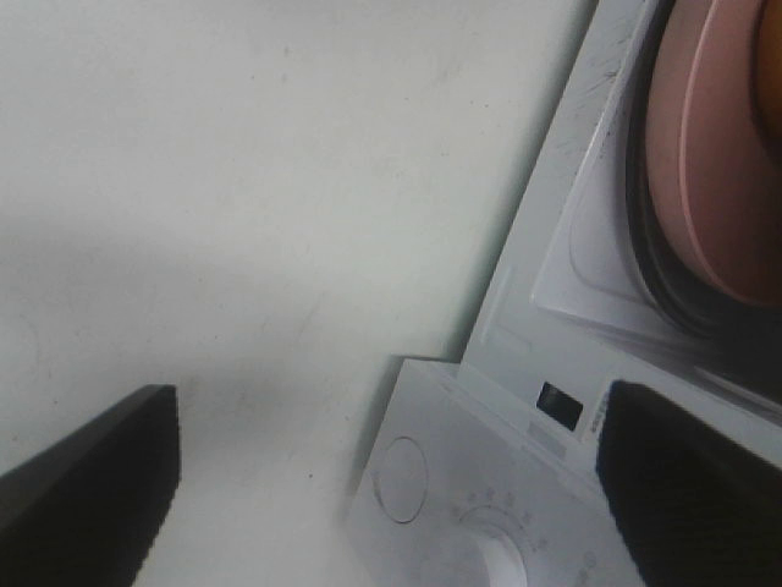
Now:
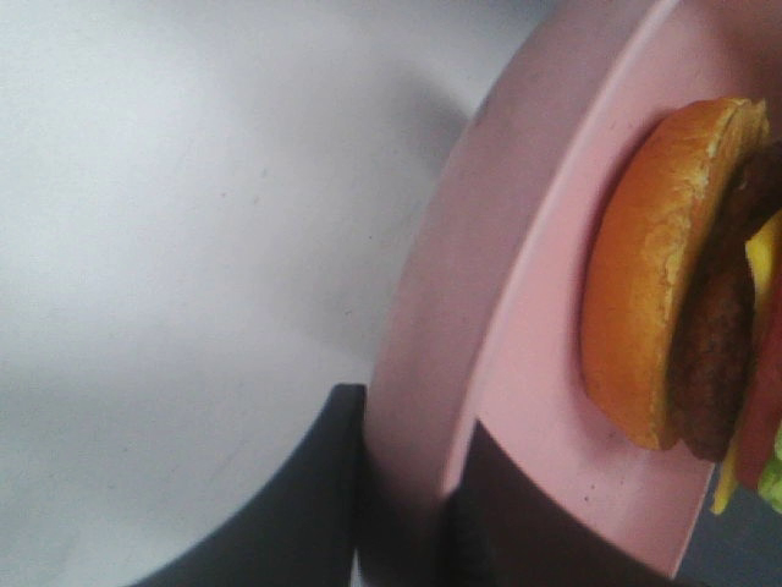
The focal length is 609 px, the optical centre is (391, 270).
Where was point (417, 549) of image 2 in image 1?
moved
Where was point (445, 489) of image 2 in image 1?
moved
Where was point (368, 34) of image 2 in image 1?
out of view
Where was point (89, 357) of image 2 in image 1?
[173, 245]
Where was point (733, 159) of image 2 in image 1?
out of view
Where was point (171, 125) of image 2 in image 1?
[190, 38]
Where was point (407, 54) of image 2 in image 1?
out of view
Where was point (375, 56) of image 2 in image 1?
out of view
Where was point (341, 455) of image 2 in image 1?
on the gripper
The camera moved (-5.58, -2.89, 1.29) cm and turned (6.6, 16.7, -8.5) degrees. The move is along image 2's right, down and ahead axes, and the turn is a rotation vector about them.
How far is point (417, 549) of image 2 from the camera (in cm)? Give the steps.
Match in image 1: it moved, so can't triangulate
Estimated depth ≈ 7.8 cm
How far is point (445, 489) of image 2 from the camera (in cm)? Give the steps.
Match in image 1: it moved, so can't triangulate
Estimated depth ≈ 7.6 cm
